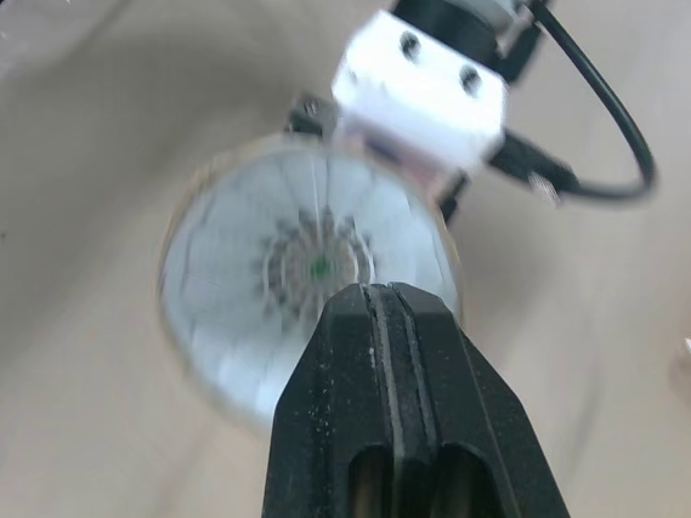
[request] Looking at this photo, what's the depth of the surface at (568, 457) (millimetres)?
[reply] approximately 254 millimetres
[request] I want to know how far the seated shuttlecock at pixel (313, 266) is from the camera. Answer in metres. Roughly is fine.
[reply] approximately 0.13 metres
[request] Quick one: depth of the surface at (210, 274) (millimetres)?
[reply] approximately 124 millimetres
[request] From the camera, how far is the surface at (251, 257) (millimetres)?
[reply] approximately 127 millimetres
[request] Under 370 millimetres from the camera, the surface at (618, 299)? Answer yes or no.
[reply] yes
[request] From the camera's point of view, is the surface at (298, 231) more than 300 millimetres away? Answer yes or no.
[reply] no
